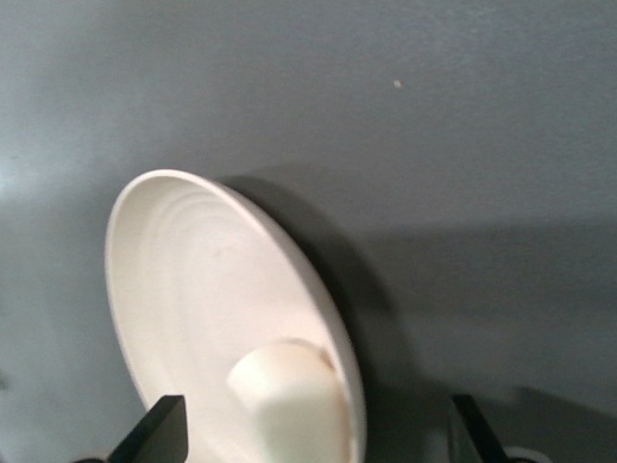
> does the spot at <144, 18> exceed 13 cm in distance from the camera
Yep.
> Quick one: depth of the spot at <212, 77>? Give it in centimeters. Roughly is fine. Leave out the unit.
22
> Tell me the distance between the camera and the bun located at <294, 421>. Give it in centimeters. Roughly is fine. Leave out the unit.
18
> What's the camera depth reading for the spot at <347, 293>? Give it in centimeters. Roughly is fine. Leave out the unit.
19
